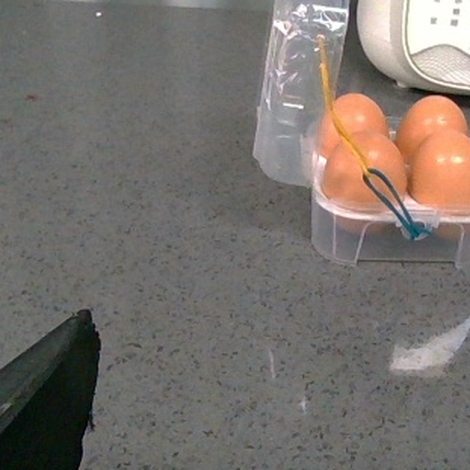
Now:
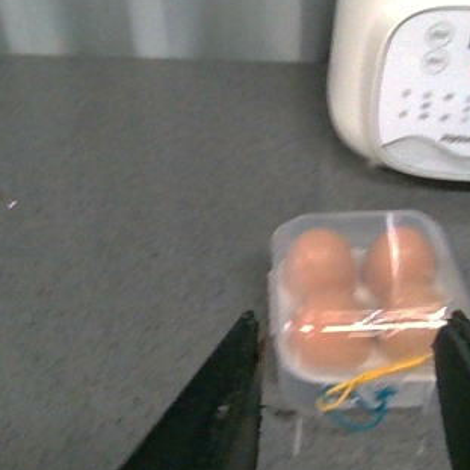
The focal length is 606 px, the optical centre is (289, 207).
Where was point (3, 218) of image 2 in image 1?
[38, 112]
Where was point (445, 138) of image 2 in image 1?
out of view
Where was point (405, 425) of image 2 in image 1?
[439, 275]
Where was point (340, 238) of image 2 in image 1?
[375, 106]
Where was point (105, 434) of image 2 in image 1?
[138, 268]
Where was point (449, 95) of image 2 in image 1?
out of view
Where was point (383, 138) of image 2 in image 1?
[412, 47]
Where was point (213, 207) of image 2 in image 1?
[244, 112]
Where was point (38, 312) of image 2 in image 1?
[72, 179]
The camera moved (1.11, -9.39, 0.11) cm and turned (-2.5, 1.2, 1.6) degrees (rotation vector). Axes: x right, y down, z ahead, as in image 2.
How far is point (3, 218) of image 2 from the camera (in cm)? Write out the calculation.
Same point in image 1: (38, 112)
Lens distortion: small
Without the rotation = (38, 112) rotated by (2.5, -1.2, -1.6) degrees = (18, 91)
Disparity in y = 91 - 218 = -127 px
Pixels from centre = 91 - 207 = -116 px
Depth = (focal length · move down - pixels from centre · move ahead) / disparity = (606 · (-9.39) - (-116) · 0.11) / (-127) = (-5690.34 - (-12.76)) / (-127) = -5677.58 / (-127) = 44.7 cm
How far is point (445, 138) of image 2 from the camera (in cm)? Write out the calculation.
Same point in image 1: out of view, so can't triangulate
Depth ≈ 45.7 cm
